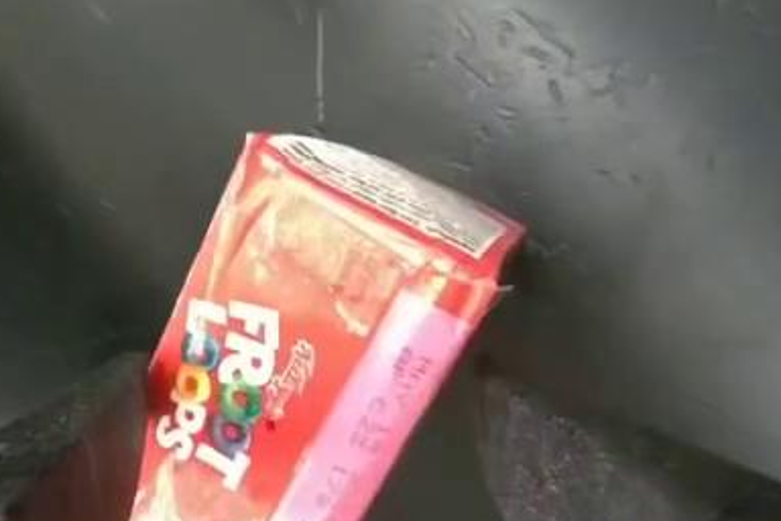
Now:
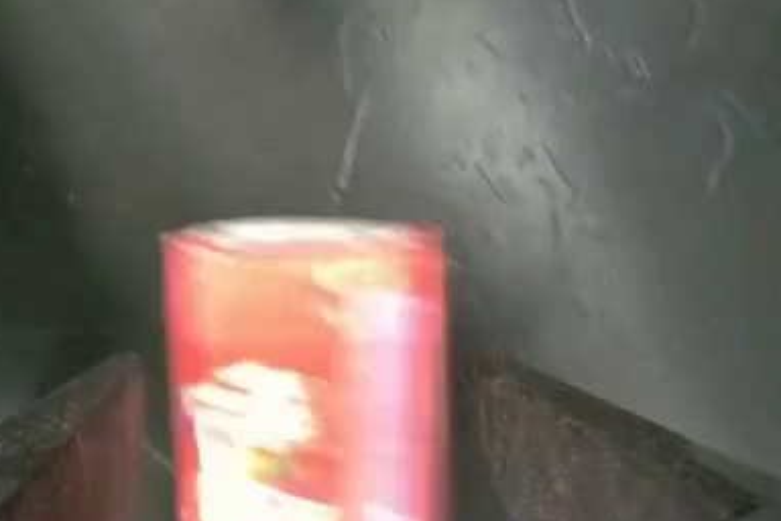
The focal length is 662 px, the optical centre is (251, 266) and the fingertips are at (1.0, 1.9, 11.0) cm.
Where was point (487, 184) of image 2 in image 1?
[470, 72]
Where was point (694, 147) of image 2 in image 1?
out of view
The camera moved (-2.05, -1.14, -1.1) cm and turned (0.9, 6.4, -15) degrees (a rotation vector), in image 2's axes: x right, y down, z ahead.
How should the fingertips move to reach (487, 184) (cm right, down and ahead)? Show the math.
Same point in image 1: (470, 72)
Lens distortion: small
Corrected for the turn = (470, 72) rotated by (-0.9, -6.4, 15) degrees = (430, 141)
Parallax in x = 430 - 487 = -57 px
Pixels from centre = 430 - 251 = 179 px
Depth = (focal length * move right - pixels from centre * move ahead) / parallax = (662 * (-2.05) - 179 * (-1.1)) / (-57) = (-1357.1 - (-196.9)) / (-57) = -1160.2 / (-57) = 20.4 cm
Right of the camera = (x - centre x) * depth / focal length = (487 - 251) * 20.4 / 662 = 7.3 cm
Down from the camera = (y - centre y) * depth / focal length = (184 - 266) * 20.4 / 662 = -2.5 cm
From the fingertips = (right, down, depth) - fingertips = (7.3, -2.5, 20.4) - (1.0, 1.9, 11.0) = (6.3, -4.4, 9.4) cm
Between the fingers? no
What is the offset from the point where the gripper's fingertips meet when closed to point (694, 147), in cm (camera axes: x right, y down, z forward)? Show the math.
Same point in image 1: out of view, so can't triangulate
Depth by eye ≈ 19.6 cm
Right of the camera ≈ 13.3 cm
Down from the camera ≈ -3.6 cm
From the fingertips = (right, down, depth) - fingertips = (13.3, -3.6, 19.6) - (1.0, 1.9, 11.0) = (12.3, -5.5, 8.6) cm
Between the fingers? no
